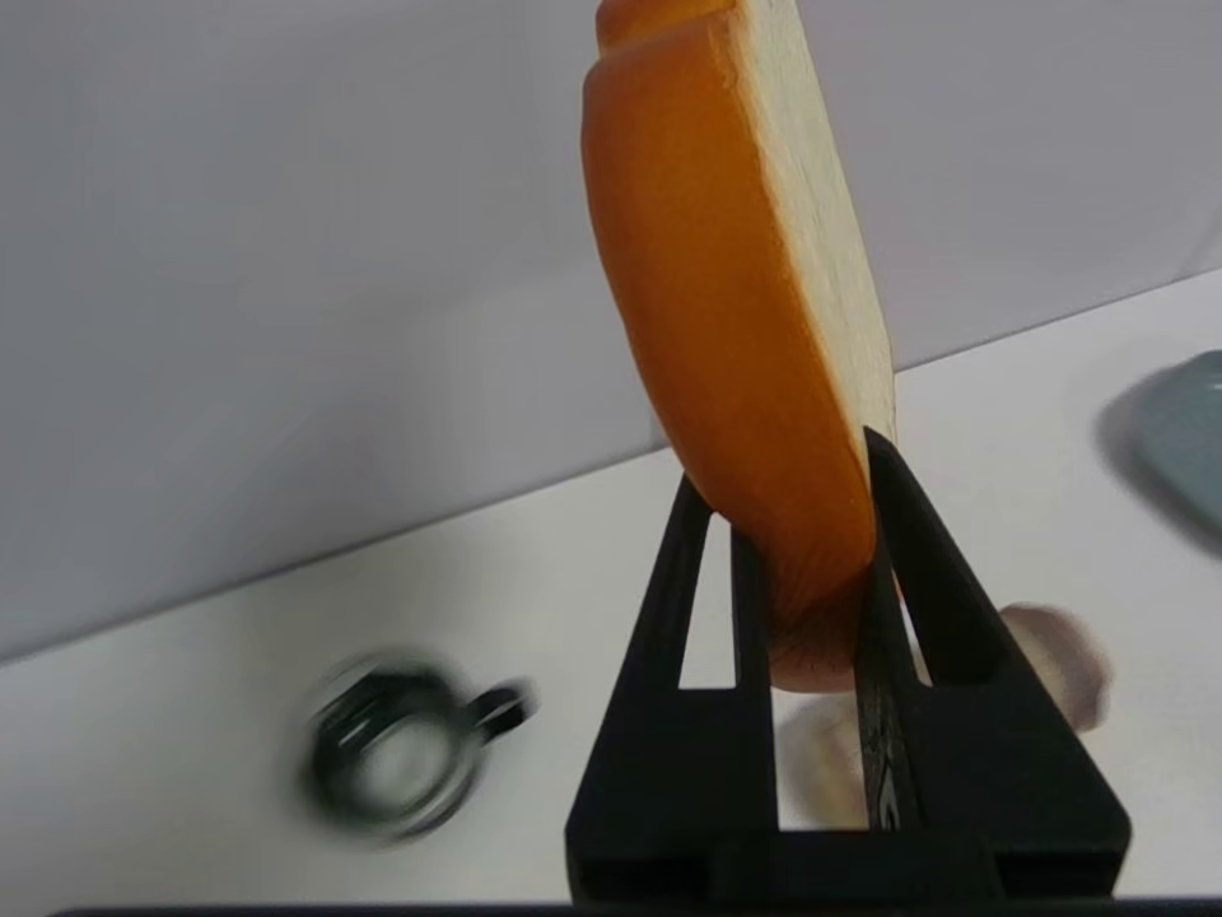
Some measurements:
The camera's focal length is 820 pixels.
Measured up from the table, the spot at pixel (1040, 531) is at 0.0 cm.
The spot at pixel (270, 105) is 24.9 cm above the table.
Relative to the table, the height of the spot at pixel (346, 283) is 17.4 cm.
